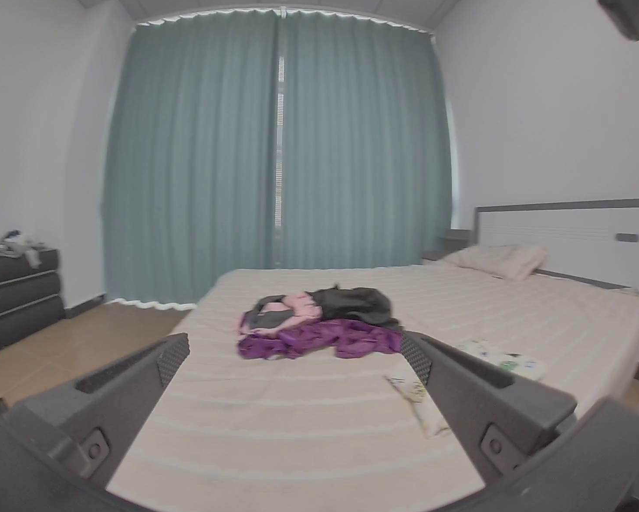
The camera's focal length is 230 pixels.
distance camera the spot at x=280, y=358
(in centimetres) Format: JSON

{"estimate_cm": 53.5}

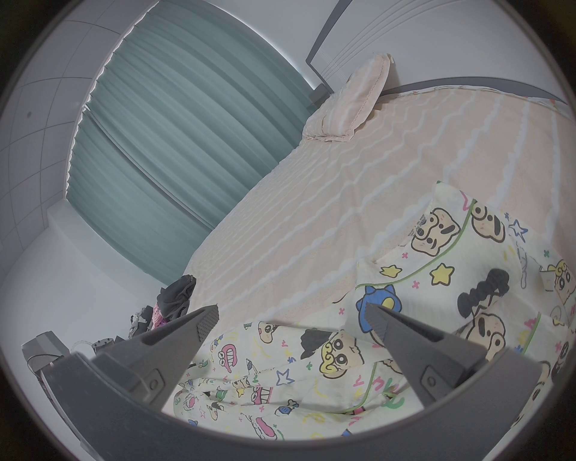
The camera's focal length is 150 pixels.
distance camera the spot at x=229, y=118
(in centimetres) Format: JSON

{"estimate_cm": 115.2}

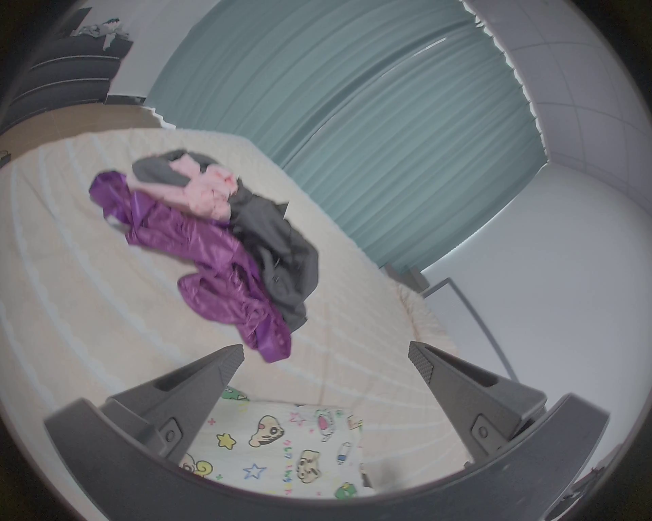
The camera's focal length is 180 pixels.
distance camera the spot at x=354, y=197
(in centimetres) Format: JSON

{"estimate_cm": 140.1}

